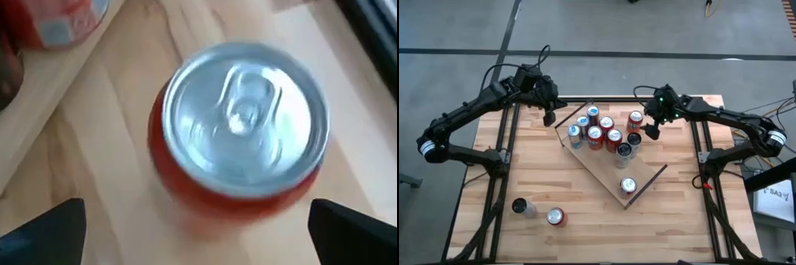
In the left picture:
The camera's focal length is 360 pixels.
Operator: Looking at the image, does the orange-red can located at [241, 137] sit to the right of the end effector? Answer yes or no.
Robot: Yes.
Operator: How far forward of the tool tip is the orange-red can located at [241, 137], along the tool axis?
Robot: Approximately 0.5 in.
